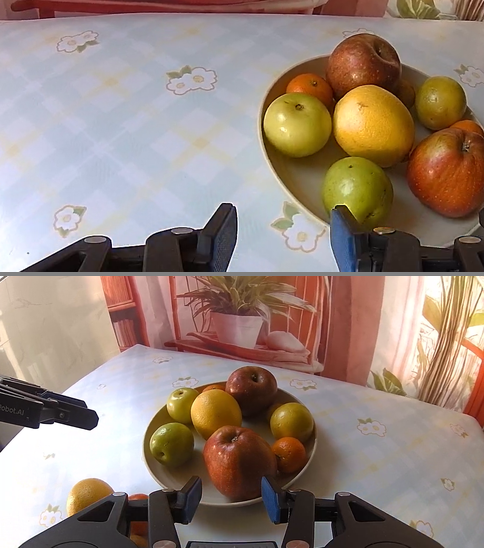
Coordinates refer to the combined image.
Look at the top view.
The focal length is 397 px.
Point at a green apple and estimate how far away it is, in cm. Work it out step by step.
Position in the image: (358, 191)
Endpoints: (324, 178), (392, 202)
Size in the image = sqrt((392 - 324)^2 + (202 - 178)^2) = 72 px
Physical size ≈ 4.6 cm
Depth = focal length * physical size / size in the image = 397 * 4.6 / 72 = 25.4 cm
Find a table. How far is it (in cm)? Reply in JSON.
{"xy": [78, 133], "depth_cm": 28.2}
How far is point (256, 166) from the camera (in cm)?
28.8
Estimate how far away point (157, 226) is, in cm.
24.2
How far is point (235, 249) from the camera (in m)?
0.24
